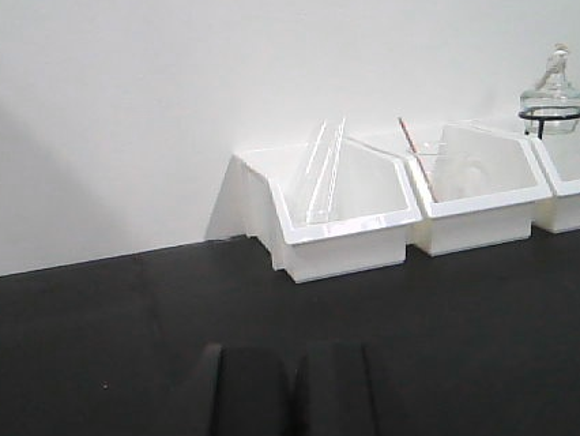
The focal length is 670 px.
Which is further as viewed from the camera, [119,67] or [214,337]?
[119,67]

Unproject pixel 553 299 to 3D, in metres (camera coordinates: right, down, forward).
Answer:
(0.243, 0.075, 0.621)

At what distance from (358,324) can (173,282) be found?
23.8 centimetres

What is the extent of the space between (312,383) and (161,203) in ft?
2.57

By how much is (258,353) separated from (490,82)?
0.93 meters

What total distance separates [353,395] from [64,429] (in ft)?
1.45

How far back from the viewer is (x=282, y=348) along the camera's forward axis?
0.57m

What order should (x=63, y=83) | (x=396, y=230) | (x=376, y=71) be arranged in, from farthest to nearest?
(x=376, y=71) > (x=63, y=83) > (x=396, y=230)

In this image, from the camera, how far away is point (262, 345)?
1.912 ft

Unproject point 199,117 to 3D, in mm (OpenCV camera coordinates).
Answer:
(-115, -127, 852)

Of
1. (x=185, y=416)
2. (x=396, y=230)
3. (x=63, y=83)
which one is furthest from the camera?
(x=63, y=83)

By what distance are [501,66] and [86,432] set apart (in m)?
0.75

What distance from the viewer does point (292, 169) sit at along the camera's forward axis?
88.9 cm

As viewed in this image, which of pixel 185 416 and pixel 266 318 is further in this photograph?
pixel 266 318

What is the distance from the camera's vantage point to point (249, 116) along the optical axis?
34.31 inches

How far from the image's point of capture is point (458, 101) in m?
0.95

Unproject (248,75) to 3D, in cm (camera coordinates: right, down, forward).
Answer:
(-5.3, -18.2, 85.7)

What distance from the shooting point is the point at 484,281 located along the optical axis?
673mm

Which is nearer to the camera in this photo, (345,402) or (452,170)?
(345,402)

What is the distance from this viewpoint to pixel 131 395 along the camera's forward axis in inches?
20.53

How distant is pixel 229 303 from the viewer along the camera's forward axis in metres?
0.68

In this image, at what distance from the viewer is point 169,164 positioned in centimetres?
85.5

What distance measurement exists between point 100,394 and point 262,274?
258 mm
